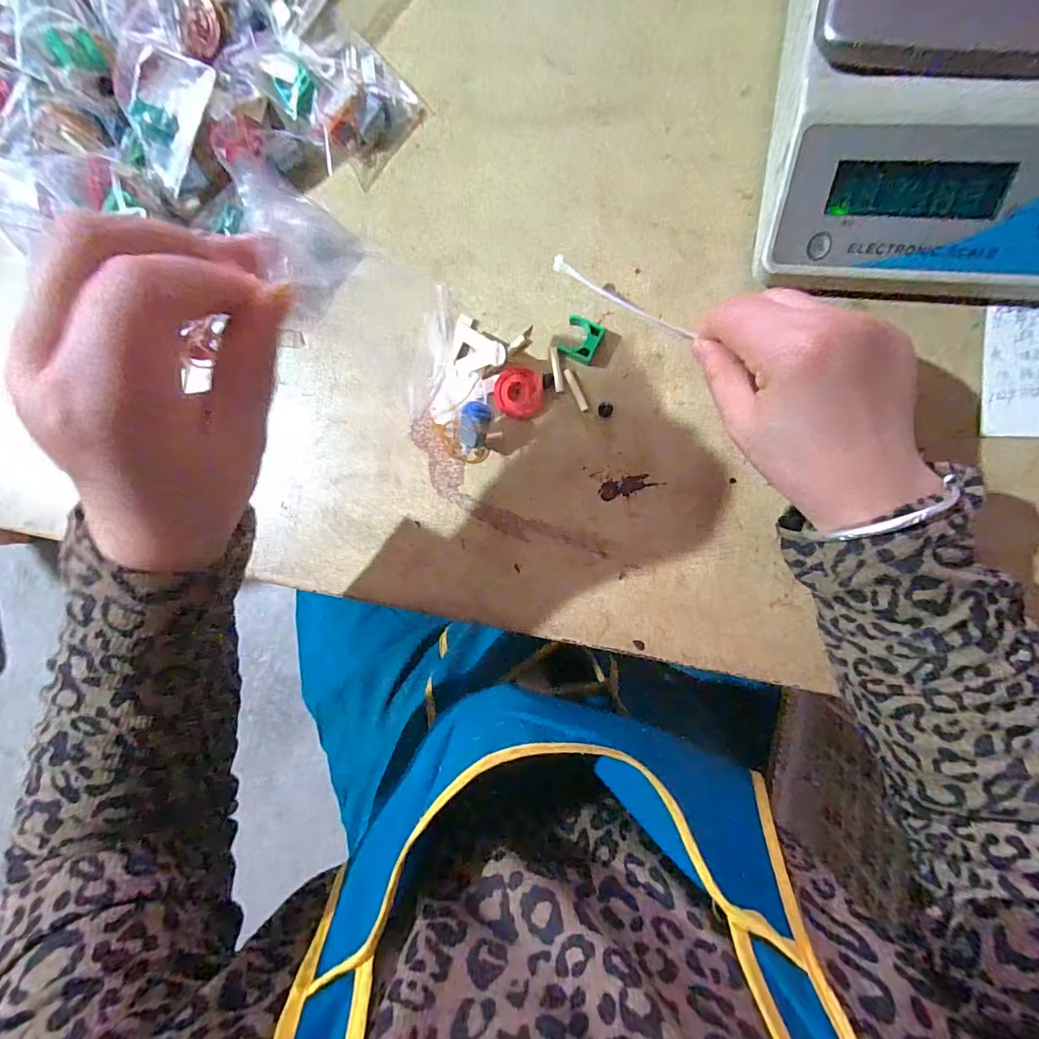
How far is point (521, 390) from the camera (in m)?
0.326
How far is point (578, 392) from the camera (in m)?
0.323
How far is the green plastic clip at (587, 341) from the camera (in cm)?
32.1
